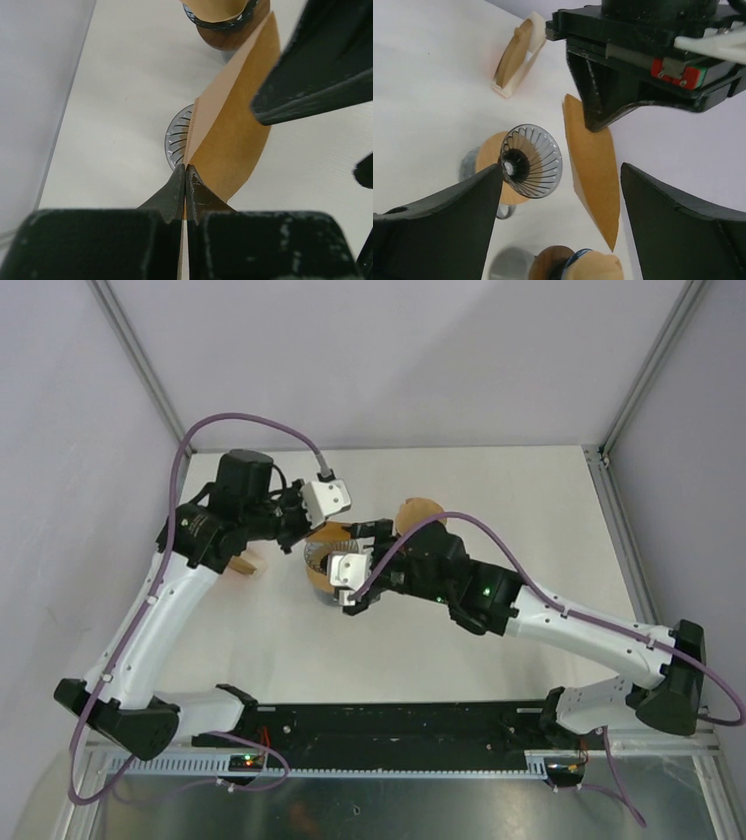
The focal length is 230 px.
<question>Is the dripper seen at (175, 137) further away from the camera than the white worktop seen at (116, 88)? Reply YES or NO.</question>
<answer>NO</answer>
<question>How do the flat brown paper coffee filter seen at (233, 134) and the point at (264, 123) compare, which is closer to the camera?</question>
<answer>The point at (264, 123)</answer>
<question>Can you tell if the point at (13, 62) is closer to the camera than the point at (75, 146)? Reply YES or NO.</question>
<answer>YES</answer>
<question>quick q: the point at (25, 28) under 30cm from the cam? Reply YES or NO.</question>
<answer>NO</answer>
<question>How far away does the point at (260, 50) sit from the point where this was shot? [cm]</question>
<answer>12cm</answer>
